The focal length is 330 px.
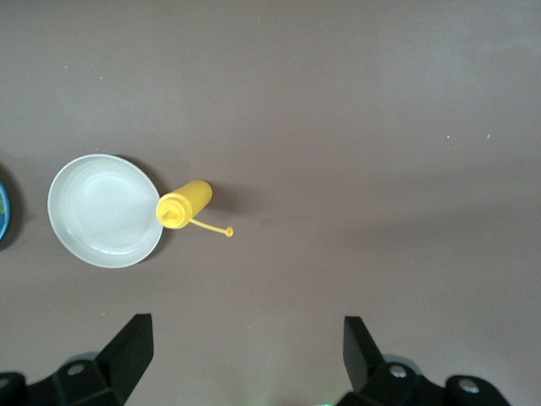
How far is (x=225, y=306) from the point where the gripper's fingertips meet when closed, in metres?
0.469

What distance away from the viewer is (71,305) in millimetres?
617

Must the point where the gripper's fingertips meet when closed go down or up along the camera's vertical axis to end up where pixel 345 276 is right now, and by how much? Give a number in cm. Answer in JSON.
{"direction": "down", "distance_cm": 6.9}

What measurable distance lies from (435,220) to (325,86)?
0.962 feet

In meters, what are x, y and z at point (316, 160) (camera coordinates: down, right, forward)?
(-0.072, 0.072, 0.537)

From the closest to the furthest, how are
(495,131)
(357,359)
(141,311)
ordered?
(357,359) → (495,131) → (141,311)

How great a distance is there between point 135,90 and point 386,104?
0.400m

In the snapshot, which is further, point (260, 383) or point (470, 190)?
point (260, 383)

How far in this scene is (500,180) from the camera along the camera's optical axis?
1.766 feet

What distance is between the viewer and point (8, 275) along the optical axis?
60.5 centimetres

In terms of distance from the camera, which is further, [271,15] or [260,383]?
[260,383]

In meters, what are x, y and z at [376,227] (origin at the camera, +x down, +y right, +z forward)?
(0.039, 0.179, 0.563)

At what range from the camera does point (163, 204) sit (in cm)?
41.7

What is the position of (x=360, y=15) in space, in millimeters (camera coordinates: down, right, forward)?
(-282, 132, 485)

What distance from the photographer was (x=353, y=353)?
0.422 ft

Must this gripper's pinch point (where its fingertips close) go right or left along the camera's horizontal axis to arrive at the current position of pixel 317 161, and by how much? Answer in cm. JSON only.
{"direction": "right", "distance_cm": 8.4}

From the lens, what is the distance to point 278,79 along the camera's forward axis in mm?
510

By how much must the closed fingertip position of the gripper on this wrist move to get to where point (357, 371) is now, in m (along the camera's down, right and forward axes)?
(0.004, 0.043, -0.040)

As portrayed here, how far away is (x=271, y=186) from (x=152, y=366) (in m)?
0.435

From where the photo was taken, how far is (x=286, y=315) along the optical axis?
0.609 meters

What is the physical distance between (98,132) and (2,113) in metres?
0.159

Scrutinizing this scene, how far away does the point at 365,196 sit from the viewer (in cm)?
55.0

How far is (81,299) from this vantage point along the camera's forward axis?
613 millimetres

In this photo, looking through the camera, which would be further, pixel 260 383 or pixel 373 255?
pixel 260 383

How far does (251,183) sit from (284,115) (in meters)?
0.123

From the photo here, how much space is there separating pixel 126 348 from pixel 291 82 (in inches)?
18.36

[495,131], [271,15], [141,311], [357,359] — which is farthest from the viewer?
[141,311]
